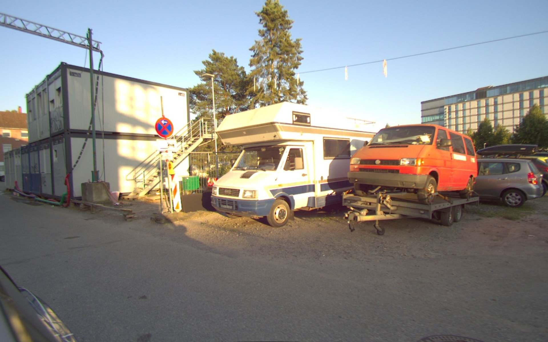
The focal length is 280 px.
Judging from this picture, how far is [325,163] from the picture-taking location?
7.81m

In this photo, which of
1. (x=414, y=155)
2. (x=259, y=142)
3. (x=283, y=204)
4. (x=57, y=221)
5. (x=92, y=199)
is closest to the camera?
(x=414, y=155)

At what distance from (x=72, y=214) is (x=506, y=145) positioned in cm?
1726

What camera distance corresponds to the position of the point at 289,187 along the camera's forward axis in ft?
23.2

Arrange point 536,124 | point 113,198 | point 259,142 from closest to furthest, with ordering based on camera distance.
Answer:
point 259,142 → point 113,198 → point 536,124

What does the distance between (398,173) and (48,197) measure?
15663 mm

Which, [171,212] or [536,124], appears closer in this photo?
[171,212]

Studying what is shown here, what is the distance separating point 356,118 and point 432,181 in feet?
12.1

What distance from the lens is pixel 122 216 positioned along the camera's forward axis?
30.6ft

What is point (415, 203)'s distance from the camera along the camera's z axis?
596 centimetres

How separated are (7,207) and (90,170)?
4778 mm

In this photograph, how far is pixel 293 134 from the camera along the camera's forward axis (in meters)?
6.80

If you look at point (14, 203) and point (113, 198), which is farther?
point (14, 203)

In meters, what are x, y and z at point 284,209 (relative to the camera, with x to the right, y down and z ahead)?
(0.36, 0.95, 6.92)

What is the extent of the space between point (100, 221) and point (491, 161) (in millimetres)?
12743

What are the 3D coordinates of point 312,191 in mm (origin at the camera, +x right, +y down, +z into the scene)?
(1134, 548, 7629)

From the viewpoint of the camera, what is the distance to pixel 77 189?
1214 cm

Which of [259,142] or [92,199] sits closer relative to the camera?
[259,142]

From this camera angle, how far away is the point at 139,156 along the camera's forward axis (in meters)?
14.2

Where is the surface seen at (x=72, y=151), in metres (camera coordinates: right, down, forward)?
(-8.33, -0.76, 12.02)

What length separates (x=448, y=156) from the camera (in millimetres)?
6681

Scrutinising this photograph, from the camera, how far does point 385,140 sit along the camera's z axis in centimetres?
726

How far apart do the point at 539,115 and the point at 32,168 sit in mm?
89955
